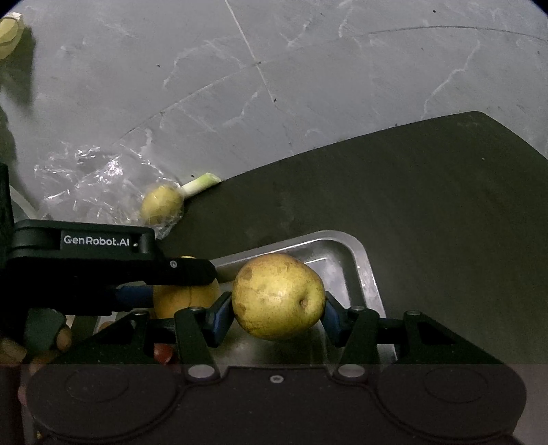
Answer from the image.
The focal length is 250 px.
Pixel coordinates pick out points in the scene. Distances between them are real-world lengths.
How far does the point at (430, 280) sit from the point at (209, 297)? 16.7 centimetres
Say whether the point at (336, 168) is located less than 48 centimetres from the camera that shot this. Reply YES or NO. YES
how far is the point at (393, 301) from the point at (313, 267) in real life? 7.2 centimetres
